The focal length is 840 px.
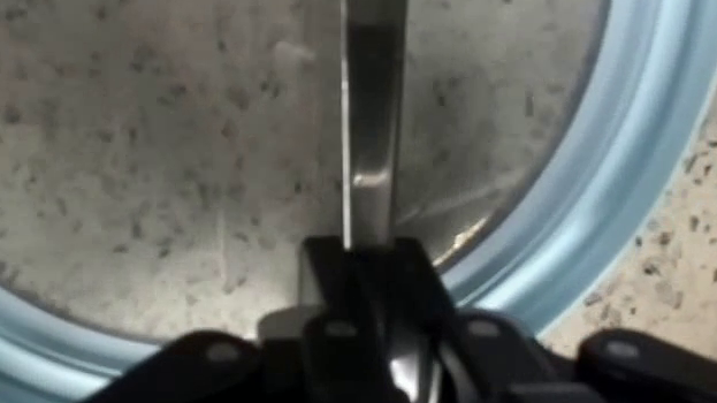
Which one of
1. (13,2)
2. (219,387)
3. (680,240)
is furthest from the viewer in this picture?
(680,240)

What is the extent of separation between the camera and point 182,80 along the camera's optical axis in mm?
163

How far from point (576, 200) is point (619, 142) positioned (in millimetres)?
15

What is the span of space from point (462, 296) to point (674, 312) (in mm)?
50

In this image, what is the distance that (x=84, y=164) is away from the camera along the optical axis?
0.532 feet

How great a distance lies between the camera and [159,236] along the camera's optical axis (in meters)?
0.169

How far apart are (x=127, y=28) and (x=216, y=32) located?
1.7cm

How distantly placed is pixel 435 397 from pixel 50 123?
3.49 inches

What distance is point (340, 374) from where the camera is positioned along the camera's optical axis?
11.5cm

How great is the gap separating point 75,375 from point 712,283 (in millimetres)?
141

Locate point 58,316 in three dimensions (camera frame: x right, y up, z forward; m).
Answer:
(-0.062, -0.024, 0.167)

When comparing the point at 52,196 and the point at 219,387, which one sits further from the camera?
the point at 52,196

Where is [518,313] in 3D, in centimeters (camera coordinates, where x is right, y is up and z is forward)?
(3.4, -2.4, 19.1)

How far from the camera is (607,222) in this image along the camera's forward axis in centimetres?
19.0

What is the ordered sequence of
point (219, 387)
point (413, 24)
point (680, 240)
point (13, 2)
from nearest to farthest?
point (219, 387) < point (13, 2) < point (413, 24) < point (680, 240)

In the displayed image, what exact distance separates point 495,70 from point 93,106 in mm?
81

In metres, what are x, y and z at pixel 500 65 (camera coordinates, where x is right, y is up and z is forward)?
(0.028, 0.028, 0.179)

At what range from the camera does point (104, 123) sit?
16.1cm

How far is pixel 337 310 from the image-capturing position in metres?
0.139

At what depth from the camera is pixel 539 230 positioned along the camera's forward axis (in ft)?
0.618

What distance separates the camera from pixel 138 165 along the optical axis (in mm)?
165

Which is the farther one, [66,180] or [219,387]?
[66,180]

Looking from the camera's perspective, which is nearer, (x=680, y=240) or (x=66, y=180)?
(x=66, y=180)
